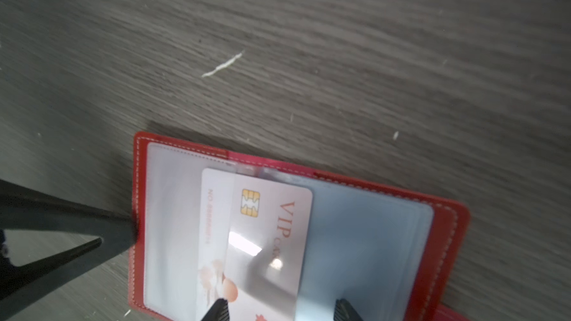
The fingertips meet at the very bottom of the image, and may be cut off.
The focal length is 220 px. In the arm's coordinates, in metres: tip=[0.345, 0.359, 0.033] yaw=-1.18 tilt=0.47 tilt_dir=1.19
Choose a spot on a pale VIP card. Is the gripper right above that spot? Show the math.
Pale VIP card: at (270, 244)
Where the gripper would land: (292, 301)
Gap right in the picture ≈ -0.012 m
Gap up in the picture ≈ 0.024 m
Picture right, in the arm's axes = (cos(yaw), sin(yaw)) = (cos(-1.18), sin(-1.18)) = (0.381, -0.925)
Picture up, in the arm's axes = (-sin(yaw), cos(yaw)) = (0.925, 0.381)
Move = gap right × picture right + gap up × picture up = -0.012 × (0.381, -0.925) + 0.024 × (0.925, 0.381) = (0.018, 0.020) m
Goal = tip + move = (0.345, 0.359) + (0.018, 0.020) = (0.363, 0.379) m
Distance to move = √(0.018² + 0.020²) = 0.027 m
Lined up (within 0.02 m)? 0.027 ≥ 0.02, so no
